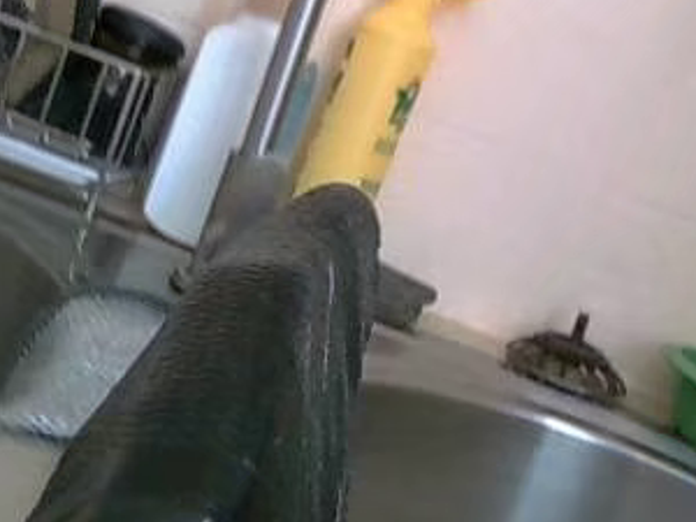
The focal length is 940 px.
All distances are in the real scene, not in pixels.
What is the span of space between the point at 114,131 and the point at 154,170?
1.23 inches

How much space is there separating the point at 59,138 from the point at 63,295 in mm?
133

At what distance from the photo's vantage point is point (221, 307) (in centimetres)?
7.3

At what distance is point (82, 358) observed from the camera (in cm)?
37.4

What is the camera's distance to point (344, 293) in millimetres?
85

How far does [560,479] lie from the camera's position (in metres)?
0.50

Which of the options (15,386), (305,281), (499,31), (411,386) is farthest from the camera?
(499,31)

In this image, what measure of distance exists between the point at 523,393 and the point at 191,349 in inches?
18.59

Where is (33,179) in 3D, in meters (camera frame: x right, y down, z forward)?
(-0.173, -0.047, 0.555)

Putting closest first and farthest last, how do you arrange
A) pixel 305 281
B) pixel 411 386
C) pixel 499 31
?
pixel 305 281 → pixel 411 386 → pixel 499 31

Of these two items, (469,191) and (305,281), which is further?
(469,191)

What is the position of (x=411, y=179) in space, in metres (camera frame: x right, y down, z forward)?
(0.040, -0.052, 0.593)

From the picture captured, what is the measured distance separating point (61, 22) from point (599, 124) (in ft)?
1.06

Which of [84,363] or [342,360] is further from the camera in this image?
[84,363]

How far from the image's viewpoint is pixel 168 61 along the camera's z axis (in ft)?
1.87

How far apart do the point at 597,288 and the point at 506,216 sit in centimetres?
7.6

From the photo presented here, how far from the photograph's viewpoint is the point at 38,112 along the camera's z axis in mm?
550

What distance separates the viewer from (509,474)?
1.642 feet

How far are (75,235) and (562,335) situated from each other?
11.34 inches

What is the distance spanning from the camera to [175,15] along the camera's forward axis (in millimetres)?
590

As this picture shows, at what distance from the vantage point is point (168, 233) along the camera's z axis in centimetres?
55.5

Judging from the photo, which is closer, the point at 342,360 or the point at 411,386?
the point at 342,360

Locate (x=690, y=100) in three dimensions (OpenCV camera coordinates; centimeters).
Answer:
(22.1, -10.3, 57.9)
